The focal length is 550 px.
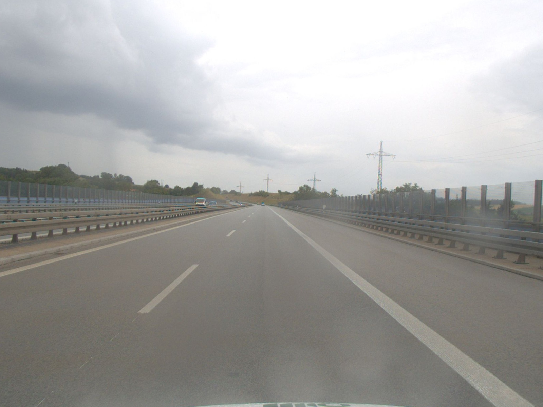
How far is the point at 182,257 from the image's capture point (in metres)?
15.2

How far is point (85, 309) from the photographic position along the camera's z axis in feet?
25.4

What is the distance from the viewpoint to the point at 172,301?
8503 mm

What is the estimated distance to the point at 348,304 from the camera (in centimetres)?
816

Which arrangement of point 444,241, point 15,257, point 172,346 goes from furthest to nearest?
point 444,241, point 15,257, point 172,346

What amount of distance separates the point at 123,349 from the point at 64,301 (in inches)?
119

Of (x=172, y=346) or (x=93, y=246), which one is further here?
(x=93, y=246)

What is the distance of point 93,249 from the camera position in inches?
668

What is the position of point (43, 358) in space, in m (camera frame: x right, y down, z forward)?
(-2.19, 1.42, 5.29)

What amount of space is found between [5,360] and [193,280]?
5500 millimetres

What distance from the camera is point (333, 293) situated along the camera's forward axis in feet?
30.3

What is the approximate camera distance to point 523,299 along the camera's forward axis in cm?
883

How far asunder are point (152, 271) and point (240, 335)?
614 cm

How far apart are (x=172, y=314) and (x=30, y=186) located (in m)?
49.1

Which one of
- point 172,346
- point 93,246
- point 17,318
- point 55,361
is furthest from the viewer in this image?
point 93,246

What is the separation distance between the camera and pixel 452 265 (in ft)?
45.2

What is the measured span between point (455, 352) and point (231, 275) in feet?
20.6

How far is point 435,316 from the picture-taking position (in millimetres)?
7478

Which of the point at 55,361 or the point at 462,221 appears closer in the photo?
the point at 55,361

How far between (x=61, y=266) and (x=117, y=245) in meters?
6.22

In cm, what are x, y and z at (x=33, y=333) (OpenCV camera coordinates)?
(-271, 142, 630)

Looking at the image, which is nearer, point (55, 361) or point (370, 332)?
point (55, 361)

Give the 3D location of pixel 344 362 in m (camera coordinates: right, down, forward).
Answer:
(0.71, 1.47, 5.32)
